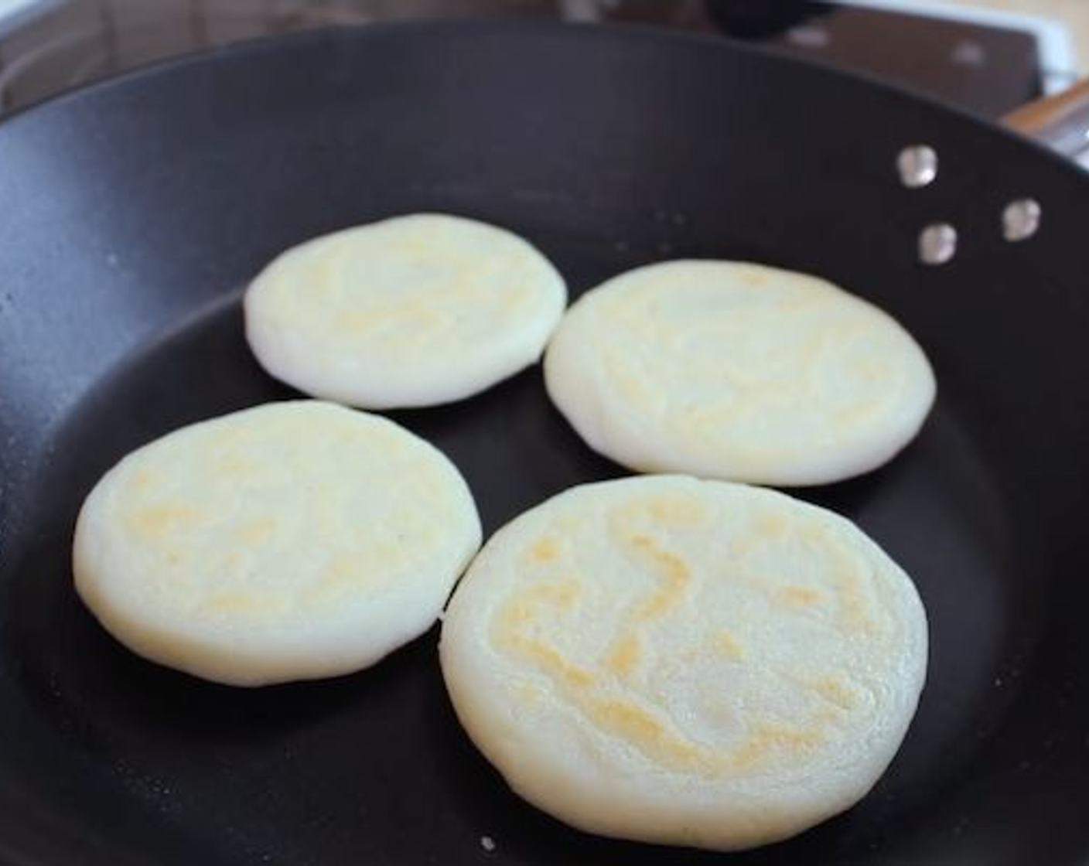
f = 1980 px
estimated width of the round dough patty located at (x=685, y=659) (cm)	9.9
the round dough patty located at (x=685, y=659) z-depth (cm)	40.4
